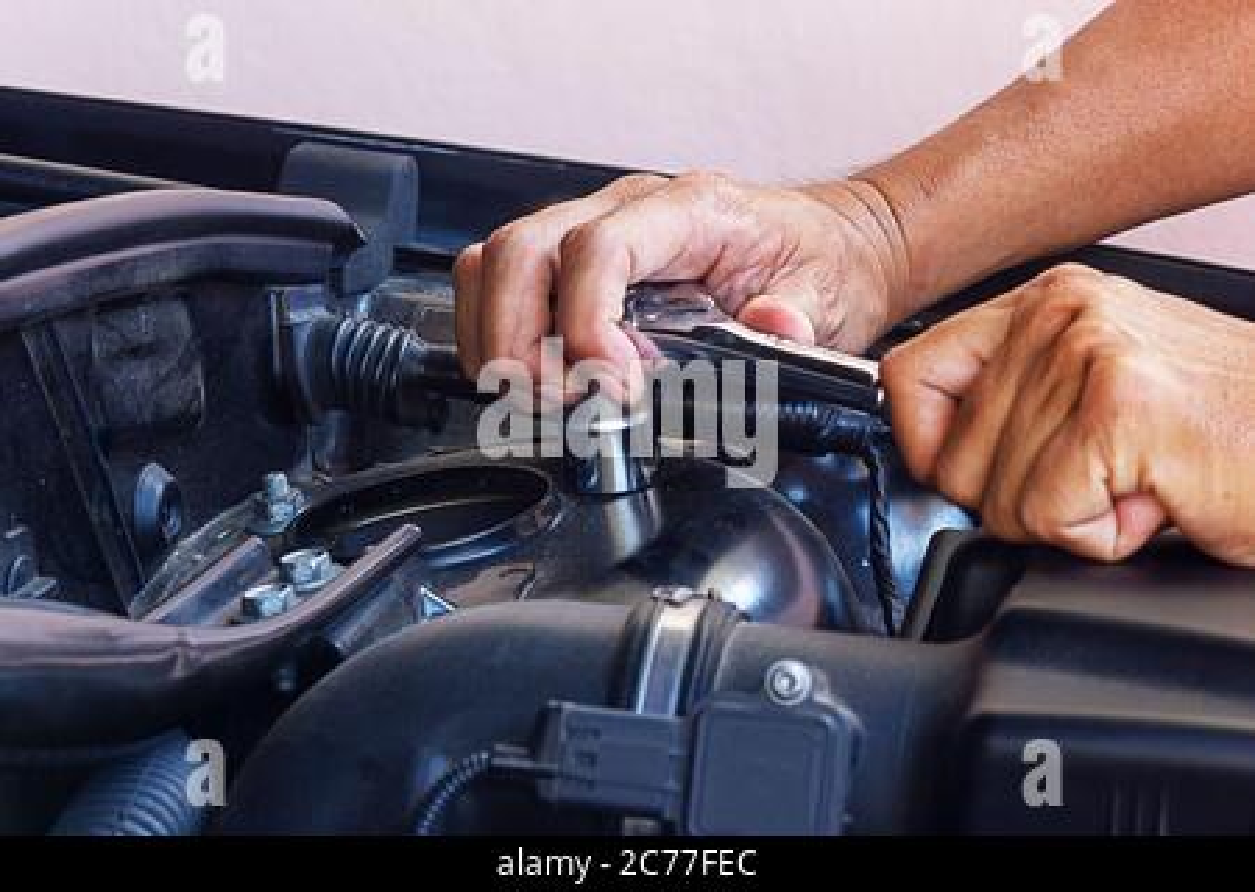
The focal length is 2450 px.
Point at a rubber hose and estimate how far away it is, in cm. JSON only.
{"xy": [138, 795], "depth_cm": 68.7}
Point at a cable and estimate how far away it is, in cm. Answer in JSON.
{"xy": [871, 455], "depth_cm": 88.9}
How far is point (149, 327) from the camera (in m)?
0.862
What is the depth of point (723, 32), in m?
1.312
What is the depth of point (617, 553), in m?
0.827
